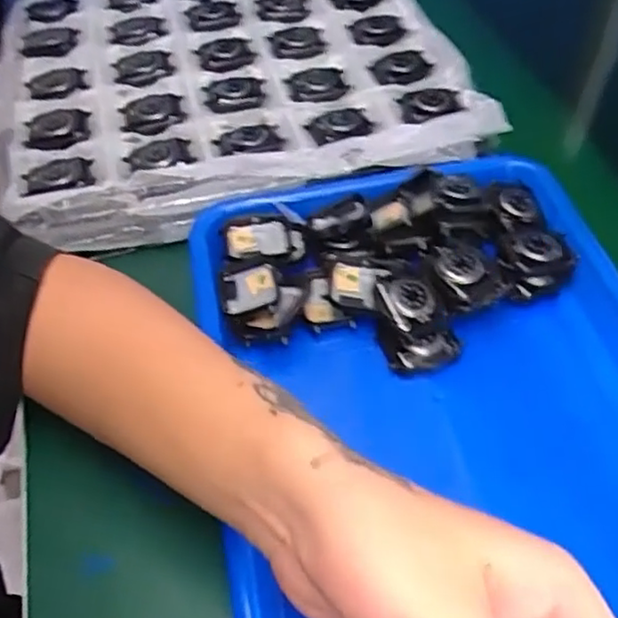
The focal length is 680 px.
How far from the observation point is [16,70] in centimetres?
54.4

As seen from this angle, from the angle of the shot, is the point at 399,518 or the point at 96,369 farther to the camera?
the point at 96,369

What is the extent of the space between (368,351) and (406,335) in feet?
0.085

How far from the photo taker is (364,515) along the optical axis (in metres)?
0.213

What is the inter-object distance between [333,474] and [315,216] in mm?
265

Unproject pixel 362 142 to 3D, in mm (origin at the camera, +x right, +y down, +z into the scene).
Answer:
(37, -113, 460)

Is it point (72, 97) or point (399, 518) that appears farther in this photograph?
point (72, 97)

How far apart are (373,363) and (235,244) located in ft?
0.424

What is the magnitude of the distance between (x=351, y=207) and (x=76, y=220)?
0.600 feet

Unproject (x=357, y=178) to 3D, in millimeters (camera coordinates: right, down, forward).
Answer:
(33, -90, 466)

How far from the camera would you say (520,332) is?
41.4 cm

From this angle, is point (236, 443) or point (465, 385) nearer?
point (236, 443)

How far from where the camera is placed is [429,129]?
0.465m

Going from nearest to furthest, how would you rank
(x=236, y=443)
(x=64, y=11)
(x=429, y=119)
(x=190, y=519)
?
(x=236, y=443)
(x=190, y=519)
(x=429, y=119)
(x=64, y=11)

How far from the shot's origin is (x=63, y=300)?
1.059 feet

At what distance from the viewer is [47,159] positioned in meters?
0.474

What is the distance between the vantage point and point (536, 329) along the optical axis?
41.0cm

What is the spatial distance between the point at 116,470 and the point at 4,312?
99 millimetres

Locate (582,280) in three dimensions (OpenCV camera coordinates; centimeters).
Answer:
(16.8, -1.7, 41.0)

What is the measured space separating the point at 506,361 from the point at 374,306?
0.087m

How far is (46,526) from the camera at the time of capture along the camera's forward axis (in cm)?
34.9

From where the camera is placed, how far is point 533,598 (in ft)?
0.663

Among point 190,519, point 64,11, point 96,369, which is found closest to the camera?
point 96,369
